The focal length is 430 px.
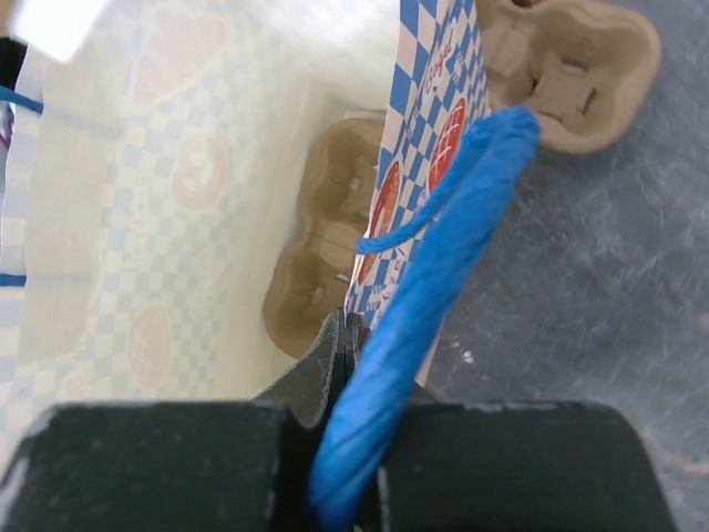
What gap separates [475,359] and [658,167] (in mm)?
213

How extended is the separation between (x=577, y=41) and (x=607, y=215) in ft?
0.449

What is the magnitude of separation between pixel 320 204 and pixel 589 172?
0.224 m

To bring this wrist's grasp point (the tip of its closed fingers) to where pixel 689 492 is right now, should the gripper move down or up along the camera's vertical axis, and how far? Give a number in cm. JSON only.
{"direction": "down", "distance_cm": 15.3}

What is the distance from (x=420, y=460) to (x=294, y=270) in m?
0.329

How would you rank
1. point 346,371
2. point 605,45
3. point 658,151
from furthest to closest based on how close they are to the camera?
1. point 658,151
2. point 605,45
3. point 346,371

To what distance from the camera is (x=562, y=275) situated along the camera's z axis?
1.185 ft

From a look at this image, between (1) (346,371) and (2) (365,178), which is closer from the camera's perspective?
(1) (346,371)

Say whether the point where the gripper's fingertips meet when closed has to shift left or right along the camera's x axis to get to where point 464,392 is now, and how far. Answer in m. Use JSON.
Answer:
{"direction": "right", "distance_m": 0.102}

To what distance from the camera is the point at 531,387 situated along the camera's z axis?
368 mm

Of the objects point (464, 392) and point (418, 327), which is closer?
point (418, 327)

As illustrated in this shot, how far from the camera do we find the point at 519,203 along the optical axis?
37.3 cm

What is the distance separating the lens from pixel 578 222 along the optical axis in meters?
0.358

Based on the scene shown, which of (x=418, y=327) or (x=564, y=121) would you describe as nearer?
(x=418, y=327)

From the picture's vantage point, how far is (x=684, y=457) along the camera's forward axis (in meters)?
0.332

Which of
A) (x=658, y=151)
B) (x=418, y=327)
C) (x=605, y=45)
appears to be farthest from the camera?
(x=658, y=151)

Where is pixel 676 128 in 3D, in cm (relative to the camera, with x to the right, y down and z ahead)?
(25.4, -10.9, 33.6)

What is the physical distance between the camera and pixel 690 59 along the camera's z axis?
0.334 metres

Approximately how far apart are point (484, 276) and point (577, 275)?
2.93 inches

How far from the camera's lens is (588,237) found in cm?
35.5

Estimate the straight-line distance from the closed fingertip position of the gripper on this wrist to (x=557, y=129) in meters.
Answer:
0.265

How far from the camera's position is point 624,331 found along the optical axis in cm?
34.6

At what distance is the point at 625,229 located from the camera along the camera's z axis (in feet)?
1.138

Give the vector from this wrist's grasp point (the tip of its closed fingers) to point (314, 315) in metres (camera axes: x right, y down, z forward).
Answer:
(-0.032, 0.022, 0.232)

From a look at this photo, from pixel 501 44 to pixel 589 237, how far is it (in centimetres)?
17.0

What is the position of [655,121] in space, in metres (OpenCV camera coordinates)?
(0.241, -0.116, 0.341)

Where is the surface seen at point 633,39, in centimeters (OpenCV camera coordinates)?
(19.6, -15.9, 29.9)
